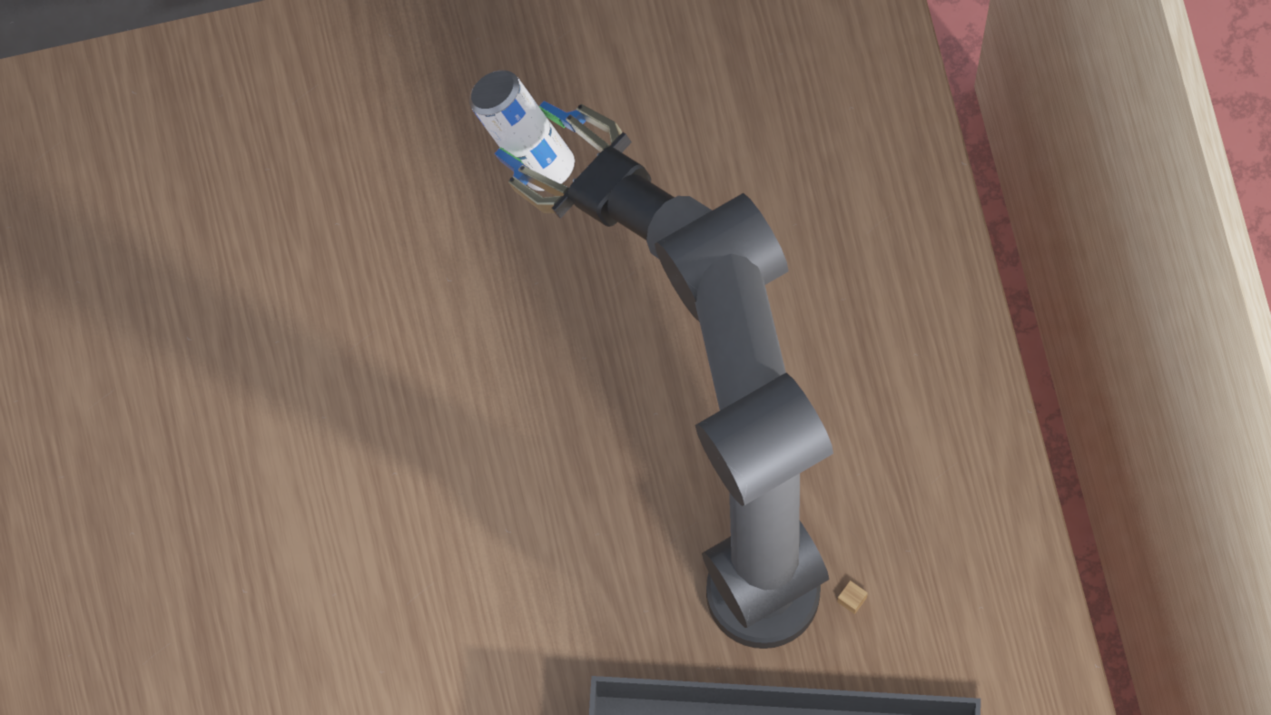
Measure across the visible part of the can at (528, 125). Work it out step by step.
Real span: about 5.3 cm
Edge pixels: (499, 146), (544, 114)
Apparent span = sqrt((544 - 499)^2 + (146 - 114)^2) = 55 px
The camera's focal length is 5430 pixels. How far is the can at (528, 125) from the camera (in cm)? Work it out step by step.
Distance from the camera = focal length * real span / apparent span = 5430 * 5.3 / 55 = 523.3 cm
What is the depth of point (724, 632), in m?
5.379
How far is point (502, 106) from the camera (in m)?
5.172
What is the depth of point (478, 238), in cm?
549.6
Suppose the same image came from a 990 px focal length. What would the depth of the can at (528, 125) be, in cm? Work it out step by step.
Distance from the camera = focal length * real span / apparent span = 990 * 5.3 / 55 = 95.4 cm
